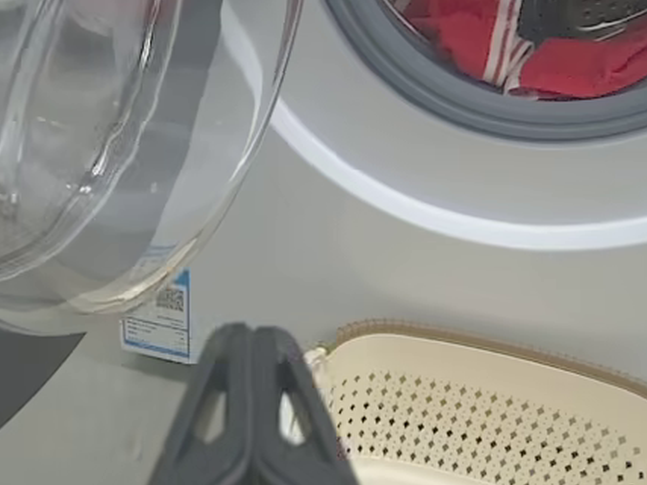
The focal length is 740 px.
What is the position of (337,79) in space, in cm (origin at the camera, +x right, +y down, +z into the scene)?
(1.0, -11.1, 51.4)

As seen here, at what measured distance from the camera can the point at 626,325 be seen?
563 millimetres

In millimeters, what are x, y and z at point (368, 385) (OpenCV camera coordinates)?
(37, 114, 594)

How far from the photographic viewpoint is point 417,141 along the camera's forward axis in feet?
1.73

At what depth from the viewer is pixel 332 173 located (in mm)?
535

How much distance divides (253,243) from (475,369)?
196mm

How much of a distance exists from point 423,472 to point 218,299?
0.22m

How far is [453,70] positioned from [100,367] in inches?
16.38

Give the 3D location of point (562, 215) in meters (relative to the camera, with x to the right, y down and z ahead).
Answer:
(0.166, -0.018, 0.536)

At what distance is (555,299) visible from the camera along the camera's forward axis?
1.837ft

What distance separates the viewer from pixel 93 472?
590 millimetres

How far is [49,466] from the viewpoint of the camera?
0.59m

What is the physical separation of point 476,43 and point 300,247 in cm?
19.2

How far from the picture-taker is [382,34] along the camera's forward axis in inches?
19.43

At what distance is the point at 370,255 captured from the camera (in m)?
0.56

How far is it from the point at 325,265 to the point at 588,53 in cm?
23.4

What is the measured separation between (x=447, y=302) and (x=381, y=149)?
0.13 m

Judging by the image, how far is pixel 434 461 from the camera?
0.63 metres
